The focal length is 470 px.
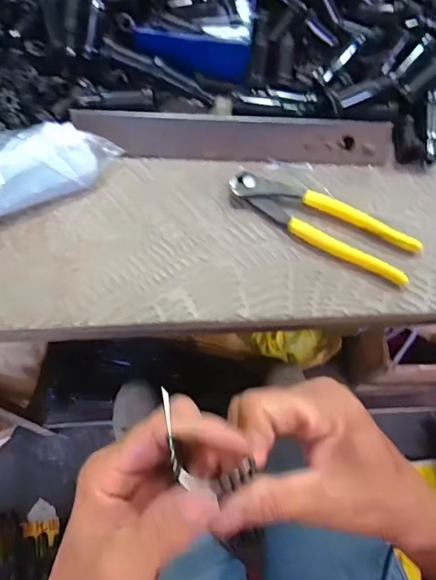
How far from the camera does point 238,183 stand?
0.416 meters

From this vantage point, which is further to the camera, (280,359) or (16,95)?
(280,359)

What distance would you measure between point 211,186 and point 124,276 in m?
0.116

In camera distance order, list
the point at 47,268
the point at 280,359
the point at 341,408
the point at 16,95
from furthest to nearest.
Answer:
1. the point at 280,359
2. the point at 16,95
3. the point at 47,268
4. the point at 341,408

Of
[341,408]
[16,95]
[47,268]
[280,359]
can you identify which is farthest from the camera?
[280,359]

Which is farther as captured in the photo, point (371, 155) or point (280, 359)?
point (280, 359)

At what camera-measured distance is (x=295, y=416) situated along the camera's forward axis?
22.1 centimetres

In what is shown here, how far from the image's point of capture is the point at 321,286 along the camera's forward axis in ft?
1.303

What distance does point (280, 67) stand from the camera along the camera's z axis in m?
0.464

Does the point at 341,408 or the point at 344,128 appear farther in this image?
the point at 344,128

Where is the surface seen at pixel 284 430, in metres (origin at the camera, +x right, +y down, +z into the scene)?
(0.031, 0.067, 0.223)

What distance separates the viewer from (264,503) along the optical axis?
0.209 metres

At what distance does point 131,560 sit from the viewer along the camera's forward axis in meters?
0.193

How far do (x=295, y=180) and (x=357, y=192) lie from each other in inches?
2.19

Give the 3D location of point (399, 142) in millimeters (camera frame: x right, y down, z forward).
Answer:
(168, -136, 452)

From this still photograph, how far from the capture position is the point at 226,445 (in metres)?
0.202

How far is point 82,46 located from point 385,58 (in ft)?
0.924

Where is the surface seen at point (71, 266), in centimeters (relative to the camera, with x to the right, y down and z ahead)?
(-12.2, -1.9, 38.8)

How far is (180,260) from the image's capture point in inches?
15.60

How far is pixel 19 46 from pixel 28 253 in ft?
0.690

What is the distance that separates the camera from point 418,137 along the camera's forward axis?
450 millimetres

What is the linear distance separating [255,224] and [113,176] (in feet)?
0.442

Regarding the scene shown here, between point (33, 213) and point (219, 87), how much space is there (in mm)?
210
